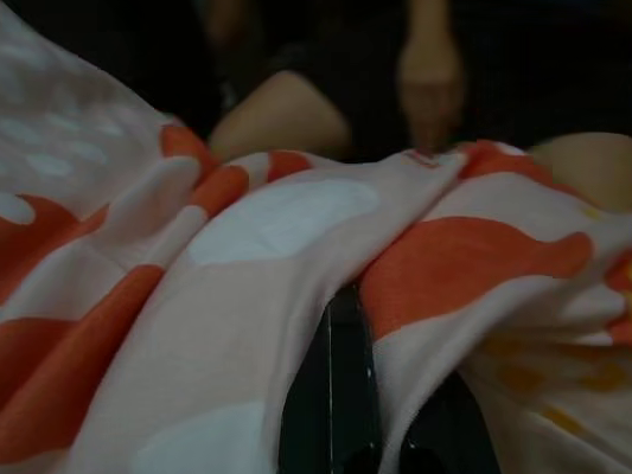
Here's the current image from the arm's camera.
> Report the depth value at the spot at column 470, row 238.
About 10.4 centimeters from the camera.
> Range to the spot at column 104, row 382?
9.7 centimeters or so.
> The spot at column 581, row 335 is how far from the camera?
10.2 centimeters or so.
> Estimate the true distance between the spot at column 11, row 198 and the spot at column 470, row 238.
It comes to 13.1 centimeters.
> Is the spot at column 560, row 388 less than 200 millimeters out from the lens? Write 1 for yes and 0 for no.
1
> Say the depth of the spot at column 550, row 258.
It's roughly 10.0 centimeters from the lens.
